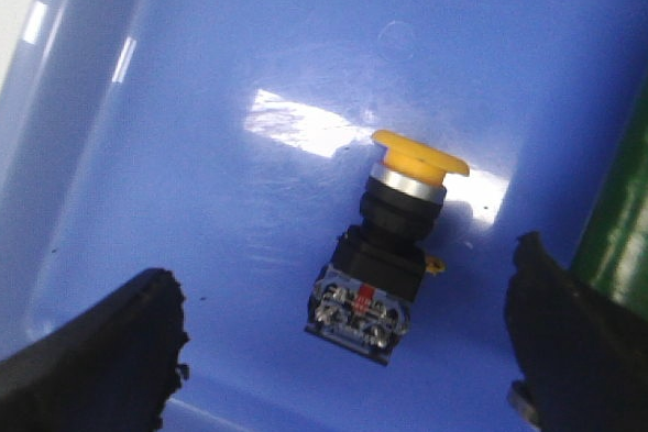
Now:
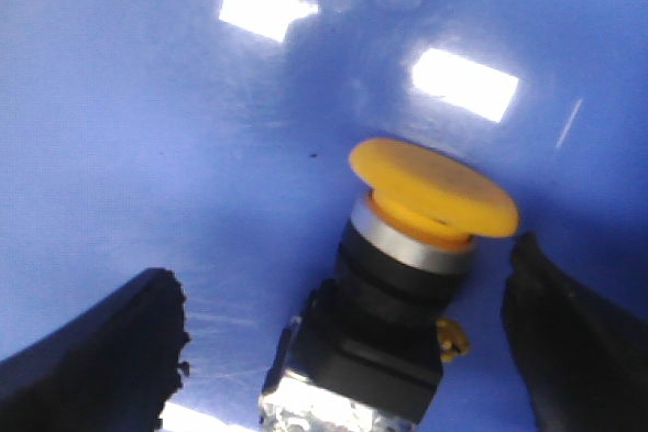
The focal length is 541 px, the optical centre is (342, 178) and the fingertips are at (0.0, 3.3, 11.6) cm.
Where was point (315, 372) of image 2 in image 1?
[346, 267]
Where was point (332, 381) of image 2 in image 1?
[356, 272]
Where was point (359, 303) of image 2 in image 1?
[374, 222]
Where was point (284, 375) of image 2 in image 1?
[327, 272]
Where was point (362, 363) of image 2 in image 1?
[374, 259]
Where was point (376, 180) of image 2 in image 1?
[386, 142]
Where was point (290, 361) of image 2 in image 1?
[331, 265]
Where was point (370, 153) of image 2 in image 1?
[383, 133]
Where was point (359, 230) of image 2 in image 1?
[376, 178]
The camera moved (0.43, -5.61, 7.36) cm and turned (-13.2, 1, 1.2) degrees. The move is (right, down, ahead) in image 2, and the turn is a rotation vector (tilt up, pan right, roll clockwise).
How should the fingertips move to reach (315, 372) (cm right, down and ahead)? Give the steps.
Match in image 1: (346, 267)
Lens distortion: small
Without the rotation = (346, 267) rotated by (13.2, -1, -1.2) degrees = (337, 142)
Disparity in y = 142 - 372 = -230 px
Pixels from centre = 142 - 178 = -36 px
Depth = (focal length · move down - pixels from centre · move ahead) / disparity = (541 · (-5.61) - (-36) · 7.36) / (-230) = (-3035.01 - (-264.96)) / (-230) = -2770.05 / (-230) = 12.0 cm
Right of the camera = (x - centre x) · depth / focal length = (315 - 342) · 12.0 / 541 = -0.6 cm
Down from the camera = (y - centre y) · depth / focal length = (372 - 178) · 12.0 / 541 = 4.3 cm
From the fingertips = (right, down, depth) - fingertips = (-0.6, 4.3, 12.0) - (0.0, 3.3, 11.6) = (-0.6, 1.0, 0.4) cm
Between the fingers? maybe
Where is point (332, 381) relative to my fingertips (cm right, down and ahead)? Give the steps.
Match in image 1: (356, 272)
Lens distortion: small
Without the rotation = (356, 272) rotated by (13.2, -1, -1.2) degrees = (347, 146)
Disparity in y = 146 - 381 = -235 px
Pixels from centre = 146 - 178 = -32 px
Depth = (focal length · move down - pixels from centre · move ahead) / disparity = (541 · (-5.61) - (-32) · 7.36) / (-235) = (-3035.01 - (-235.52)) / (-235) = -2799.49 / (-235) = 11.9 cm
Right of the camera = (x - centre x) · depth / focal length = (332 - 342) · 11.9 / 541 = -0.2 cm
Down from the camera = (y - centre y) · depth / focal length = (381 - 178) · 11.9 / 541 = 4.5 cm
From the fingertips = (right, down, depth) - fingertips = (-0.2, 4.5, 11.9) - (0.0, 3.3, 11.6) = (-0.2, 1.2, 0.3) cm
Between the fingers? maybe
